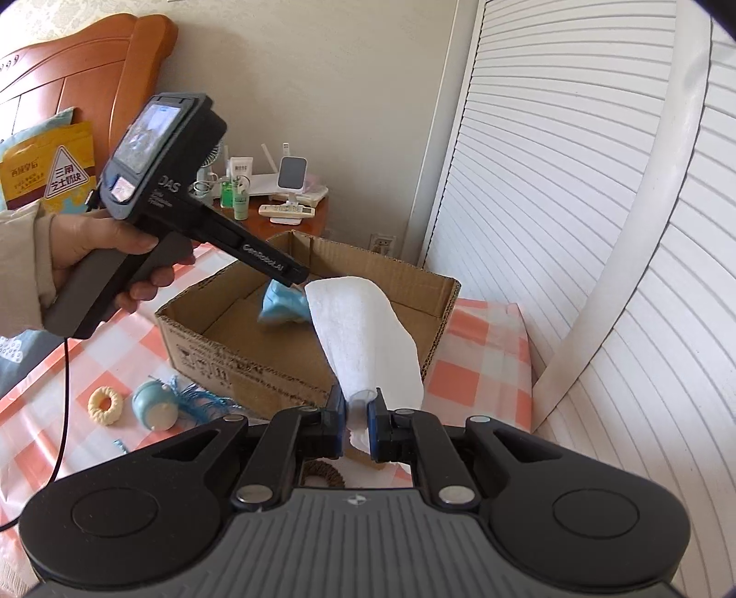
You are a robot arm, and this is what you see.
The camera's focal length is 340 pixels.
Operator: Would you say the box at <230, 354> sits under 0.35 m away from the camera?
Robot: yep
Operator: Would you say point <503, 151> sits under 0.78 m away from the camera?
Robot: yep
Operator: Would you say point <617, 262> sits under 0.4 m away from the camera?
Robot: yep
Operator: Would you say point <103, 282> sits under 0.38 m away from the camera?
Robot: yep
Operator: Would you say the blue tassel at <203, 398> sits under 0.48 m away from the camera?
Robot: yep
Operator: Would you say the orange-and-white checked sheet at <469, 377> sits under 0.2 m away from the camera?
Robot: nope
